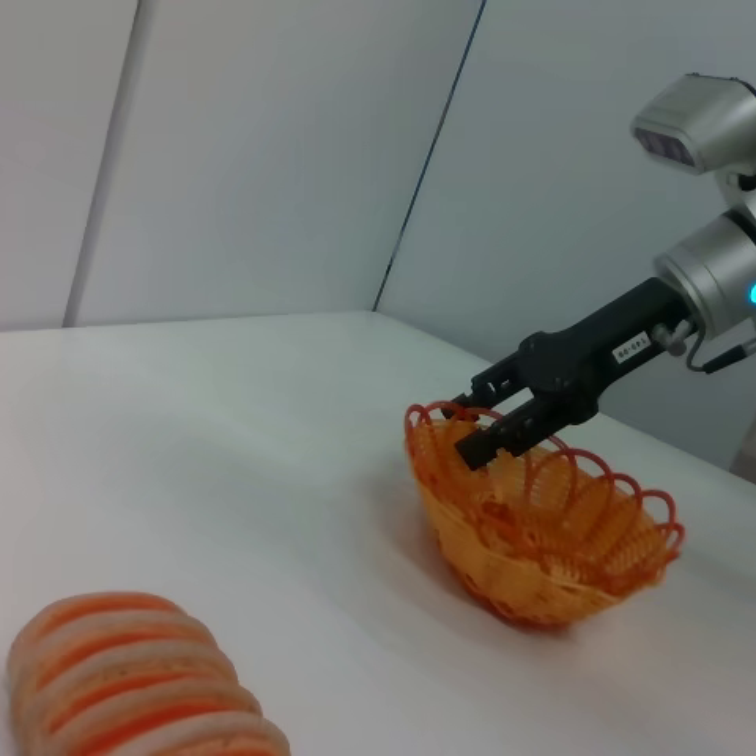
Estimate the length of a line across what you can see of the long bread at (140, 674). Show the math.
Actual size: about 6.2 cm
Edges: (7, 674), (237, 674)
Size in the image = 237 - 7 = 230 px
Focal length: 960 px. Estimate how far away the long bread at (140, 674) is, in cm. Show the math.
Depth = focal length * actual size / size in the image = 960 * 6.2 / 230 = 25.9 cm
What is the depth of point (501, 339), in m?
0.906
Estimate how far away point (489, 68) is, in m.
0.877
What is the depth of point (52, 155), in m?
0.539
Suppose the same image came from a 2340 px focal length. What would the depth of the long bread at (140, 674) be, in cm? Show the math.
Depth = focal length * actual size / size in the image = 2340 * 6.2 / 230 = 63.1 cm
